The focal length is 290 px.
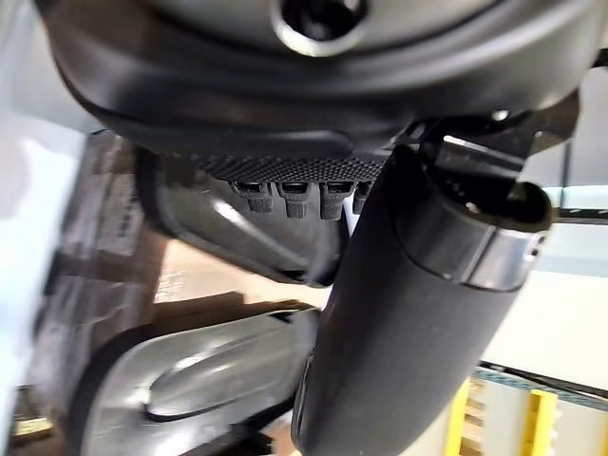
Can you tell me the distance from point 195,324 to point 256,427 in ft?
0.589

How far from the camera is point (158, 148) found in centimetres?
6.3

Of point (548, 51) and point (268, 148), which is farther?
point (268, 148)

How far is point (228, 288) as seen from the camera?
0.915 ft

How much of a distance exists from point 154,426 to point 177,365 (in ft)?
0.166

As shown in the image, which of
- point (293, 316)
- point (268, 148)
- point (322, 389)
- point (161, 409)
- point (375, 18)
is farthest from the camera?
point (293, 316)

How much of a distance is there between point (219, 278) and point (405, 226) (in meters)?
0.245

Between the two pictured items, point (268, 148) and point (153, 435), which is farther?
point (153, 435)

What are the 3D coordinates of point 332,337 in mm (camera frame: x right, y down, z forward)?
(4, 26, 77)

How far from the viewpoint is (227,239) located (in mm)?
252

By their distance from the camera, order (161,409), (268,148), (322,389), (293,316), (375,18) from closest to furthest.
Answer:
(375,18) < (268,148) < (322,389) < (161,409) < (293,316)

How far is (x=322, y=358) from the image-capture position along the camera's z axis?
0.081 metres

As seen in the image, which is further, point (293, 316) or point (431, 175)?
point (293, 316)

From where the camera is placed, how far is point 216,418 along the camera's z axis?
27.2 centimetres

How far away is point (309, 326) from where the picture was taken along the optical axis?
1.219ft

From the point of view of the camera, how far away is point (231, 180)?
0.099 meters

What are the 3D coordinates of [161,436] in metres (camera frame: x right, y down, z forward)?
(-0.124, 0.155, 0.228)

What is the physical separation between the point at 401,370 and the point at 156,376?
206 mm

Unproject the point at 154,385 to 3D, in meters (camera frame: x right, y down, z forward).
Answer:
(-0.118, 0.104, 0.207)

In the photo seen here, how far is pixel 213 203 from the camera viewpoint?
0.230 m

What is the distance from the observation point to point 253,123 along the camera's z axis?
54 mm

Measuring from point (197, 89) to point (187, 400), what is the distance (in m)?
0.259

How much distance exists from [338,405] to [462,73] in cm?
8.0
